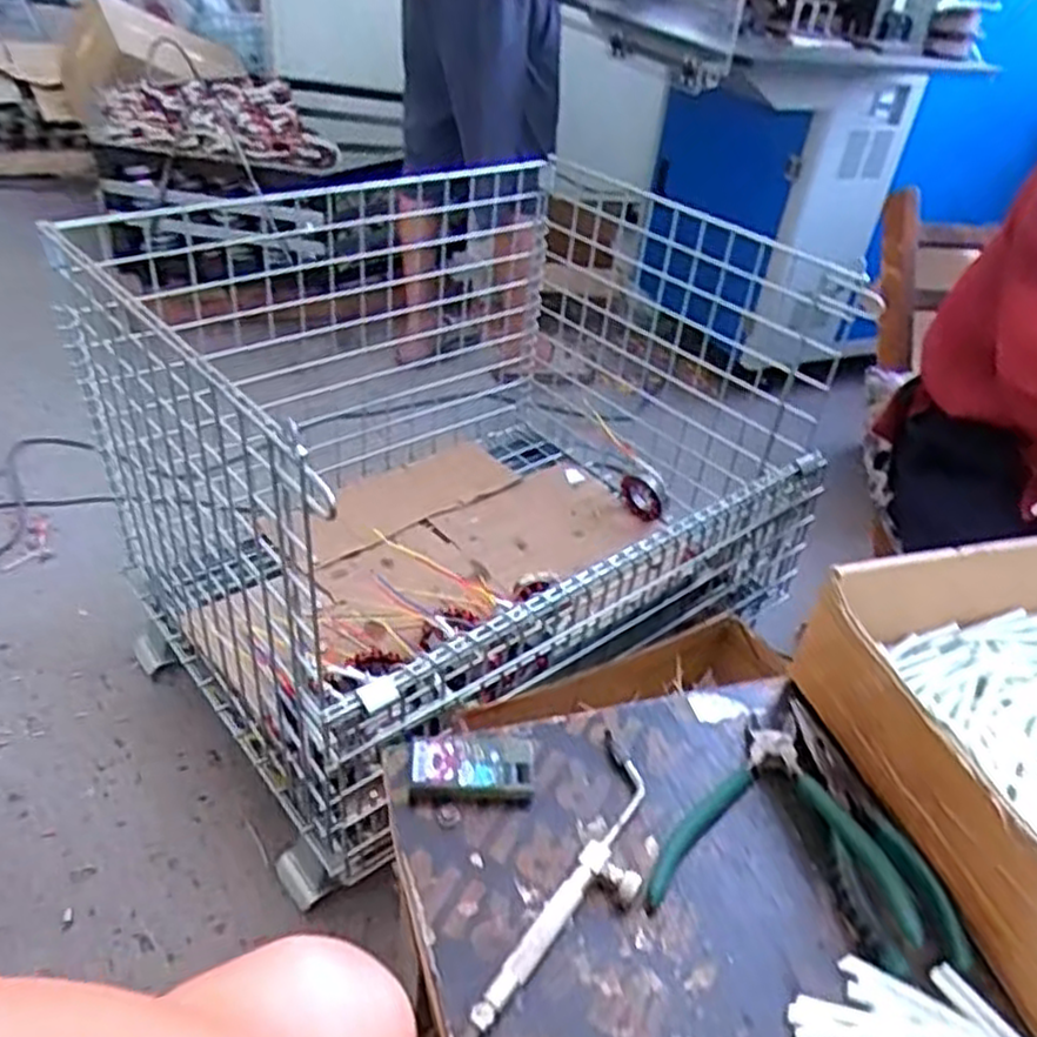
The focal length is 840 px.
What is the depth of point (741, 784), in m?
0.447
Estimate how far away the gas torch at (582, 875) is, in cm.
42.1
